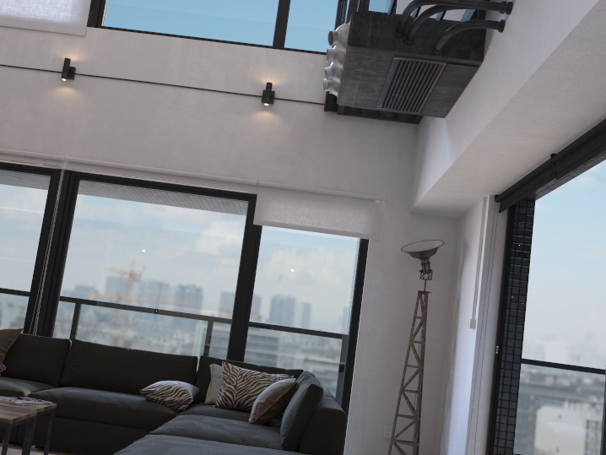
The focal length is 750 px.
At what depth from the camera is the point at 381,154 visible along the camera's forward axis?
20.4ft

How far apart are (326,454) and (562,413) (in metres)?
4.05

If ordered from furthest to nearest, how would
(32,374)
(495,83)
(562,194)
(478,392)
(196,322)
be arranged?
(562,194) → (196,322) → (32,374) → (478,392) → (495,83)

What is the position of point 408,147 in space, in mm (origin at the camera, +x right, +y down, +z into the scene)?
(865, -661, 6226)

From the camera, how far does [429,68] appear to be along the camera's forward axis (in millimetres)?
4155

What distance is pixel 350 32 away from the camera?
4016 millimetres

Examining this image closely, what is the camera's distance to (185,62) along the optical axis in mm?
6311

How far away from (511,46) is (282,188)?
297 cm

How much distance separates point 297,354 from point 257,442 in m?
2.26

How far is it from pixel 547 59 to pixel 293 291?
359 cm

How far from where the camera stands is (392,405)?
5900 mm

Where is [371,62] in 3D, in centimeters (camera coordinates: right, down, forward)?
(38, -92, 418)

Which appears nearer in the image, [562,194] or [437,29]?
[437,29]

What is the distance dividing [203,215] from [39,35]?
2.10 m

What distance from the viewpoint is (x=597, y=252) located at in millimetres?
41043

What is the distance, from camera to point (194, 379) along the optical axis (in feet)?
17.9

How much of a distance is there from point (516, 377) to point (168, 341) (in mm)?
2715

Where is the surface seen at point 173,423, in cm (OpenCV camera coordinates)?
(-70, 106, 403)

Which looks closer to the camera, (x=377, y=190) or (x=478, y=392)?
(x=478, y=392)

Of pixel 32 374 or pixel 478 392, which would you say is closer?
pixel 478 392

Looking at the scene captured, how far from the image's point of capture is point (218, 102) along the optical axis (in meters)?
6.26

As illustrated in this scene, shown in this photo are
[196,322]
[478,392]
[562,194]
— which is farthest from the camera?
[562,194]

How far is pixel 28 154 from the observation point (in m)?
6.12
